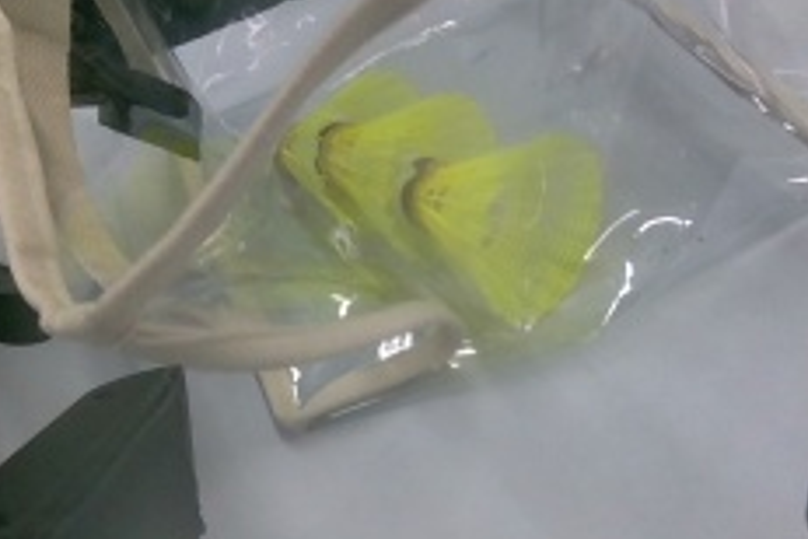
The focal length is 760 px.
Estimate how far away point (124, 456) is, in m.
0.077
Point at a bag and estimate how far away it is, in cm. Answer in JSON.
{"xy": [631, 43], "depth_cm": 36.4}
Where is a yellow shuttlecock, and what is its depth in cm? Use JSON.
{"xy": [501, 204], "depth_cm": 26.9}
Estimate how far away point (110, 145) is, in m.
0.391
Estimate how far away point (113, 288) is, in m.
0.139
